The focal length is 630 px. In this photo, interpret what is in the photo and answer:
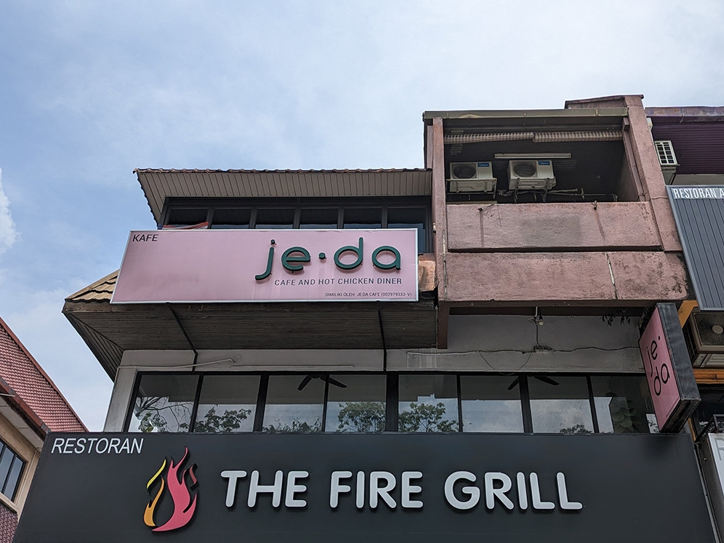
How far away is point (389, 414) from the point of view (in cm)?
1006

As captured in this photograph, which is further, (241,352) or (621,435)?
(241,352)

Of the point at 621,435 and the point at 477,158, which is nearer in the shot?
the point at 621,435

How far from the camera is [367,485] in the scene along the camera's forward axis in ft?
28.1

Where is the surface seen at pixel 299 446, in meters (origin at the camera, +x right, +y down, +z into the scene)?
(-0.90, 2.50, 8.93)

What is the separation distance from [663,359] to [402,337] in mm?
3919

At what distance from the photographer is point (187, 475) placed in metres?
8.74

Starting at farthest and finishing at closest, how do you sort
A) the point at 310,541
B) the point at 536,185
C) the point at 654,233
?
the point at 536,185 > the point at 654,233 > the point at 310,541

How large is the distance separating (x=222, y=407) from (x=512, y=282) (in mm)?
5112

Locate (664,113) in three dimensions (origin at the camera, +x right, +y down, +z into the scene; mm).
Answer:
(5674, -2957, 11734)

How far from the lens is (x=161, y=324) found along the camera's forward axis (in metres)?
10.1

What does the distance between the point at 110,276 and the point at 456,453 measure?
6.18 m

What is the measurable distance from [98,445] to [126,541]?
4.95 ft

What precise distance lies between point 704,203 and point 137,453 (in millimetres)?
9611

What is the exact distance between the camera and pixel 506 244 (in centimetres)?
1012

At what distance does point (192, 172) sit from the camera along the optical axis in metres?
11.5

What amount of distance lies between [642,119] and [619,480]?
6.50m

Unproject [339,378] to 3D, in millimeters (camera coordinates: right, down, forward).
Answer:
(-385, 1796, 10523)

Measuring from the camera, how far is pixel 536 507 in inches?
326

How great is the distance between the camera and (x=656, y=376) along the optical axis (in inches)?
366

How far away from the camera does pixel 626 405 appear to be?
393 inches

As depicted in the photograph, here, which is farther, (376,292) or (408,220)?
(408,220)

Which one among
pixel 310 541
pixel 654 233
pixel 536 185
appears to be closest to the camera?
pixel 310 541
